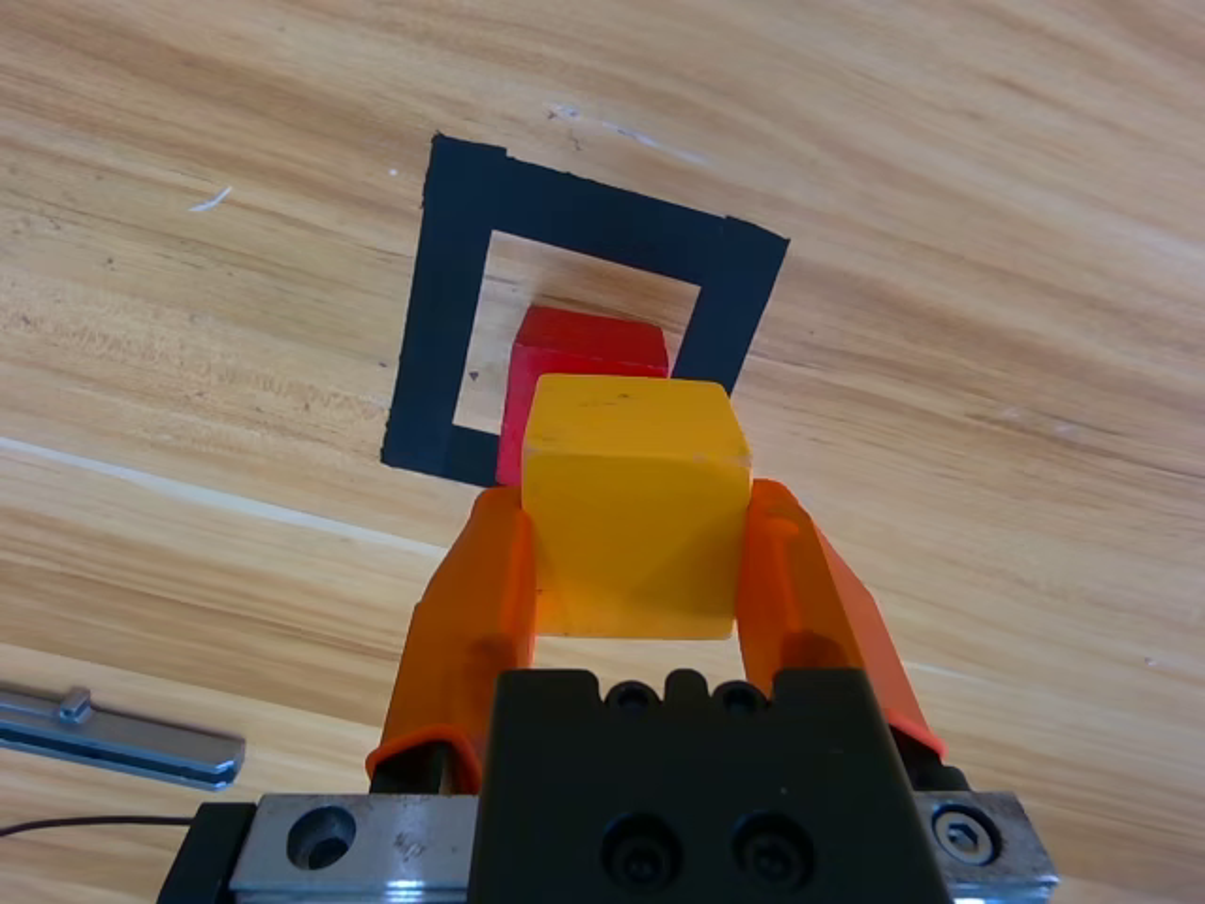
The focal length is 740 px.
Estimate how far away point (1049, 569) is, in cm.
25.6
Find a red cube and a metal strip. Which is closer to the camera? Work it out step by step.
Red cube: pixel (586, 347), depth ≈ 19.0 cm
Metal strip: pixel (113, 737), depth ≈ 28.7 cm
Compare the depths: 19.0 < 28.7
Closer: red cube
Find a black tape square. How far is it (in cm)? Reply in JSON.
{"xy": [447, 311], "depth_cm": 22.1}
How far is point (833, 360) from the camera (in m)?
0.23
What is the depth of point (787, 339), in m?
0.22
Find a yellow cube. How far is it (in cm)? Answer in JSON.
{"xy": [631, 501], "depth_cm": 13.3}
